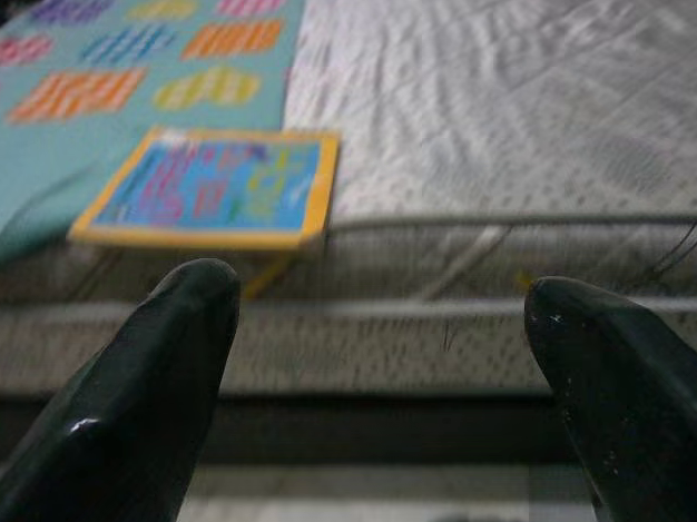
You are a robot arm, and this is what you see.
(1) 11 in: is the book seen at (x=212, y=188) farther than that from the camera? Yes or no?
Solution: Yes.
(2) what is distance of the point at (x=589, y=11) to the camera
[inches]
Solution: 26.0 in or so.
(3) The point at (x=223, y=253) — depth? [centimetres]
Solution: Around 33.0 cm.
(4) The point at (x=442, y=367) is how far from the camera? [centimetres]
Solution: The depth is 42.5 cm.
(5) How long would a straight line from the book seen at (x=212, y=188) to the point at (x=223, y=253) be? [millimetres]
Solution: Roughly 75 mm.
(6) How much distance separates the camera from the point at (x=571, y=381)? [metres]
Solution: Somewhere near 0.080 m.
